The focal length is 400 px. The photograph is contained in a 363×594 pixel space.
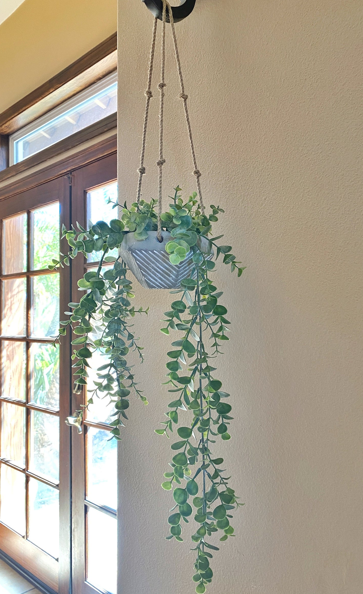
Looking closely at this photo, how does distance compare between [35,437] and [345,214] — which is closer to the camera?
[345,214]

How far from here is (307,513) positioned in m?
0.79

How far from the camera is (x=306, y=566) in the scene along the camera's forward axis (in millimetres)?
781

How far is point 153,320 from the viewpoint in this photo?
1.09 meters

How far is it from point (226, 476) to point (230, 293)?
1.36 feet

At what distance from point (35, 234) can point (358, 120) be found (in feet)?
5.61

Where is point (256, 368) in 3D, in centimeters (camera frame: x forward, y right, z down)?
(88, 16, 16)

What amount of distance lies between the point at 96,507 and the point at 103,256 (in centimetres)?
126

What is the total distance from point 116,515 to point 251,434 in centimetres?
72

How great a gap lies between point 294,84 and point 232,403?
0.69 metres

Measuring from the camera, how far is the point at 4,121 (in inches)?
86.3

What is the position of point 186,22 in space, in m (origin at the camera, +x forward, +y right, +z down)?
(1.03, 0.01, -0.70)

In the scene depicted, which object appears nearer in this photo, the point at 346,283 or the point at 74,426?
the point at 346,283

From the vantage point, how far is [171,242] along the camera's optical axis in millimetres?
649

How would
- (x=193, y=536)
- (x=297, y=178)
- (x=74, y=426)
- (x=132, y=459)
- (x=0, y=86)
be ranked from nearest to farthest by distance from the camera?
(x=193, y=536) → (x=297, y=178) → (x=132, y=459) → (x=74, y=426) → (x=0, y=86)

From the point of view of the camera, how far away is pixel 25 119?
7.03 feet

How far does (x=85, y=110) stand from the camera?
6.01ft

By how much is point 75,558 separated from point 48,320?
1035mm

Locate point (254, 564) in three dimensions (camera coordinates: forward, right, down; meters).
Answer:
(0.86, 0.15, 0.57)

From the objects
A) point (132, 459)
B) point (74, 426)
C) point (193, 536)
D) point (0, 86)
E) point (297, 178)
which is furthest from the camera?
point (0, 86)

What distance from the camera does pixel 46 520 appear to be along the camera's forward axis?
6.24ft

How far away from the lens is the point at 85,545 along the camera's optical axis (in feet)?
5.39
